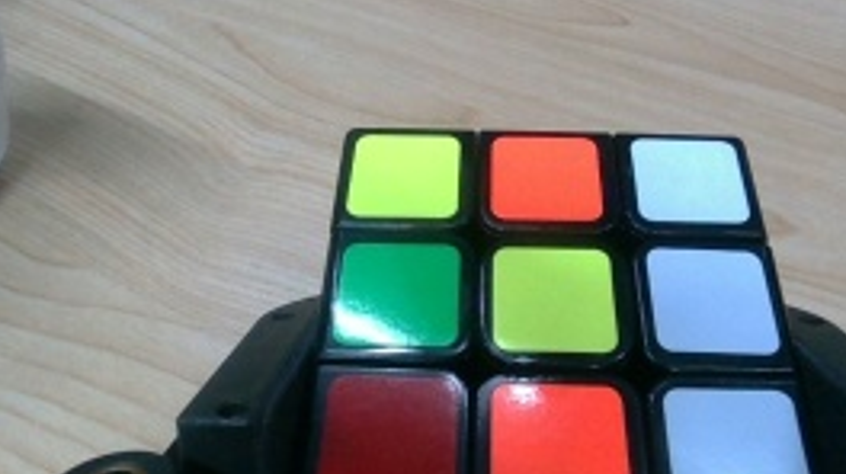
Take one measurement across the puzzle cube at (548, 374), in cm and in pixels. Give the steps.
Physical size: about 4.9 cm
Opposite edges: (315, 374), (793, 374)
Size in the image = 793 - 315 = 478 px
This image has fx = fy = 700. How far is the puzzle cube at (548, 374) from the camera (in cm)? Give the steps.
Depth = focal length * physical size / size in the image = 700 * 4.9 / 478 = 7.2 cm
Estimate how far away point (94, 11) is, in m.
0.24
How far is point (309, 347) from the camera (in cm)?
7.5
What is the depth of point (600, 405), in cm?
6.8
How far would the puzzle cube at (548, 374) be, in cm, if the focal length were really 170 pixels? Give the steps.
Depth = focal length * physical size / size in the image = 170 * 4.9 / 478 = 1.7 cm
